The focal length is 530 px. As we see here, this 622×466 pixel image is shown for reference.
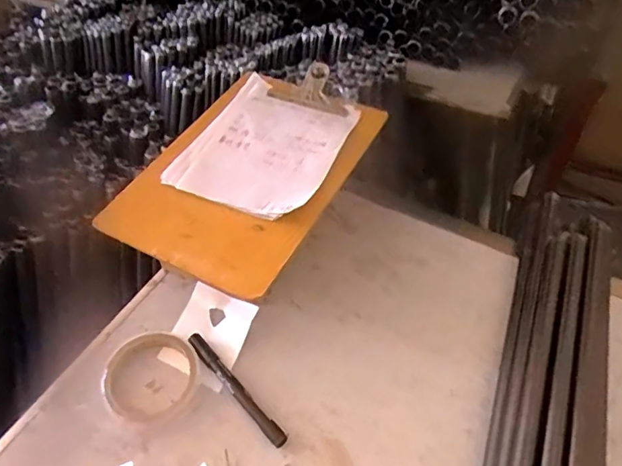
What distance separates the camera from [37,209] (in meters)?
0.72

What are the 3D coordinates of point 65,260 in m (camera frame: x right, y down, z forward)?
(-0.375, 0.043, 0.778)

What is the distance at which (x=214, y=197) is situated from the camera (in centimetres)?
50.7

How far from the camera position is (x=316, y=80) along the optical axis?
1.985 ft

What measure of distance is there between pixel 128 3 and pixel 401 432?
92.3cm

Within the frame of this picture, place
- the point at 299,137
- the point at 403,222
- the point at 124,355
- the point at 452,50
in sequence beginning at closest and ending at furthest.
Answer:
the point at 124,355 → the point at 299,137 → the point at 403,222 → the point at 452,50

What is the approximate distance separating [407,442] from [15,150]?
0.74 metres

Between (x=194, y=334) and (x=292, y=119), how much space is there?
258 mm

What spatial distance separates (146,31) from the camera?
0.92 m

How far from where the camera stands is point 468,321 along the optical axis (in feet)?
1.79

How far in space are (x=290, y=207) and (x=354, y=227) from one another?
0.488 feet

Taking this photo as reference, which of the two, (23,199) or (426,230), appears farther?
(23,199)

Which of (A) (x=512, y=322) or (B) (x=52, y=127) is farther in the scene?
(B) (x=52, y=127)

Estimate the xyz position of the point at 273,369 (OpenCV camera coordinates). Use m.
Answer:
(-0.037, 0.135, 0.518)

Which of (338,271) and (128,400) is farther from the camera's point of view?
(338,271)

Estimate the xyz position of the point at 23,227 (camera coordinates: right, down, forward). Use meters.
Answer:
(-0.408, -0.007, 0.718)

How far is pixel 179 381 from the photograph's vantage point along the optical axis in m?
0.51

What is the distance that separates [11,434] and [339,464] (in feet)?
1.00

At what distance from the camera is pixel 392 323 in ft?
1.81

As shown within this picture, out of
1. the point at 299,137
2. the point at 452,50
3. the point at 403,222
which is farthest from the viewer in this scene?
the point at 452,50

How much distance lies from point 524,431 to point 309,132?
34.8 cm

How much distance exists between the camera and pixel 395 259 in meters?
0.60

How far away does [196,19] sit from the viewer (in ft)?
2.87
